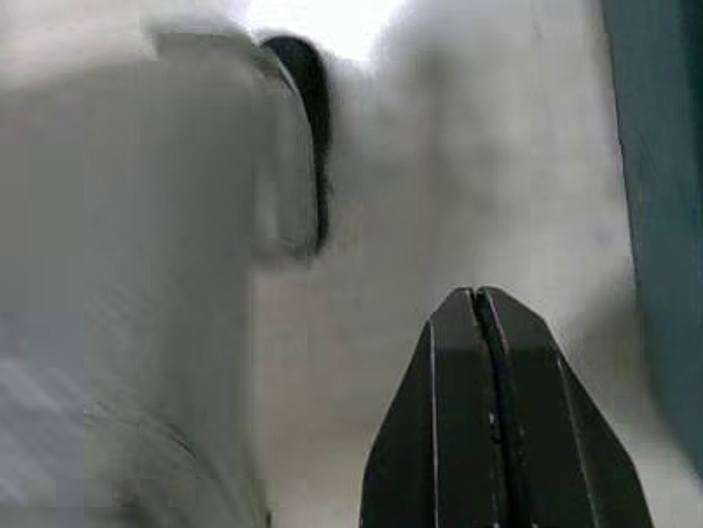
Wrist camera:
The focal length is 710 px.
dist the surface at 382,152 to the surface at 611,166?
19.7 centimeters
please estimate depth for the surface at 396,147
59.8 centimeters
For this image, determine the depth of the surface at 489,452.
7.3 centimeters
